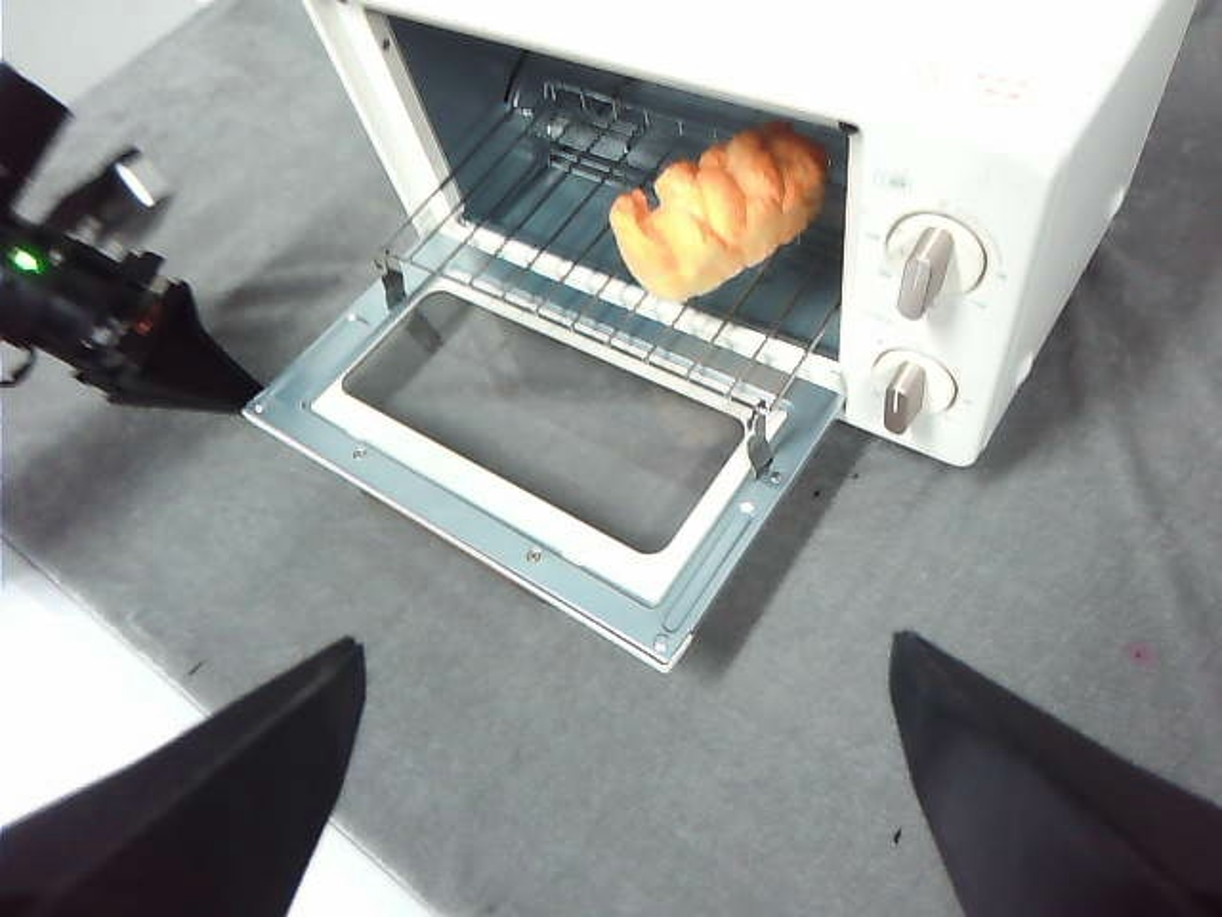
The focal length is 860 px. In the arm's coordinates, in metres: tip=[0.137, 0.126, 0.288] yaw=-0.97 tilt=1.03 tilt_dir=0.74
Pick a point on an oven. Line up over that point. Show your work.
Oven: pixel (1032, 115)
Going straight down, the gripper lands: below the image
Gap right in the image ≈ 0.114 m
Gap up in the image ≈ 0.200 m
Image right, in the arm's axes = (cos(yaw), sin(yaw)) = (cos(-0.97), sin(-0.97)) = (0.565, -0.825)
Image up, in the arm's axes = (-sin(yaw), cos(yaw)) = (0.825, 0.565)
Move = gap right × image right + gap up × image up = 0.114 × (0.565, -0.825) + 0.200 × (0.825, 0.565) = (0.229, 0.019) m
Target = tip + move = (0.137, 0.126) + (0.229, 0.019) = (0.366, 0.145) m
Length of the move = √(0.229² + 0.019²) = 0.230 m
Lined up before the move (within 0.02 m)? 0.230 ≥ 0.02, so no
